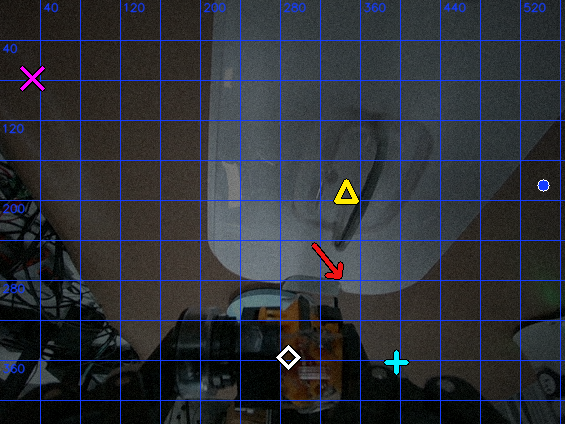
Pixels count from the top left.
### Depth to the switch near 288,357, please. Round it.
About 12 centimeters.

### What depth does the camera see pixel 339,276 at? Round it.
About 37 centimeters.

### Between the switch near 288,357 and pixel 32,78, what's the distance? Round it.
About 43 centimeters.

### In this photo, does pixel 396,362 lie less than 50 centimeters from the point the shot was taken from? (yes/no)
No.

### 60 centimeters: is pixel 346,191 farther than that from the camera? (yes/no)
No.

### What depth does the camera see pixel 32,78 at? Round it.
About 38 centimeters.

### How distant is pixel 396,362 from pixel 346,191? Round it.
About 81 centimeters.

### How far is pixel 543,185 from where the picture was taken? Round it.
About 46 centimeters.

